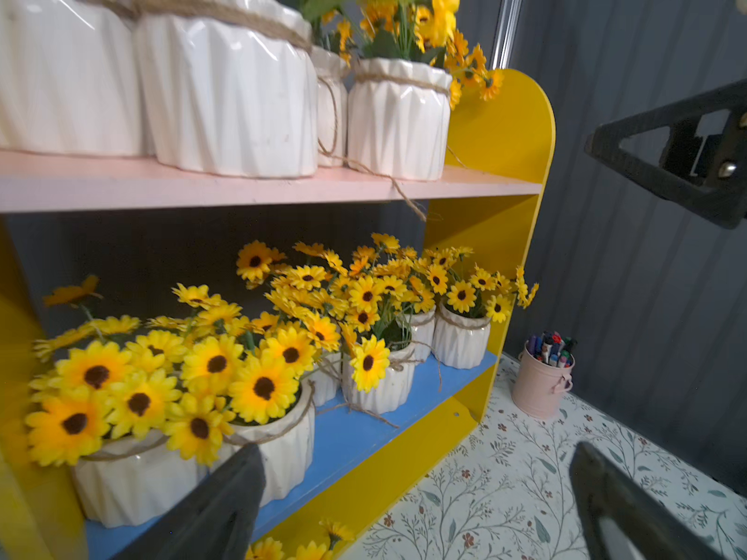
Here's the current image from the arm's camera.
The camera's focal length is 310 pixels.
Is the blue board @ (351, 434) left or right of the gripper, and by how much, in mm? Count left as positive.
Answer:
+72
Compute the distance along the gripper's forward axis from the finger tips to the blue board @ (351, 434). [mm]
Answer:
179
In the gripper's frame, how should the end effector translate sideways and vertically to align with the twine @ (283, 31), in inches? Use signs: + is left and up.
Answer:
(+2.7, +4.8)
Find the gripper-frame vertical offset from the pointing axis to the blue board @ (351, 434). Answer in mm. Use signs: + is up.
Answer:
-217
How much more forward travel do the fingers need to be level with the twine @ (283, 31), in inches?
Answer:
5.3
